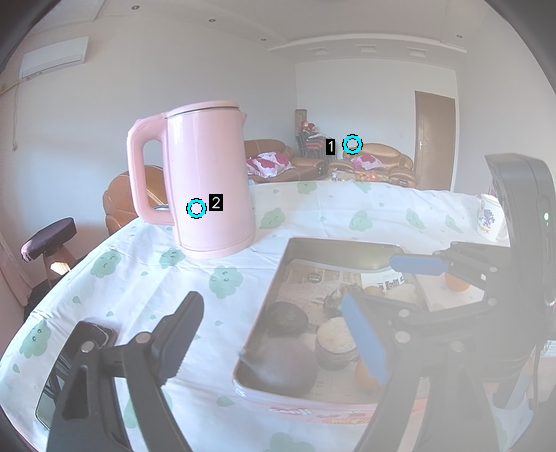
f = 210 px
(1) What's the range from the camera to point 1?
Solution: Roughly 383.5 cm.
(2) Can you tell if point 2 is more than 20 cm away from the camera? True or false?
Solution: True.
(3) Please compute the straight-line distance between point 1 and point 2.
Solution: Roughly 438.4 cm.
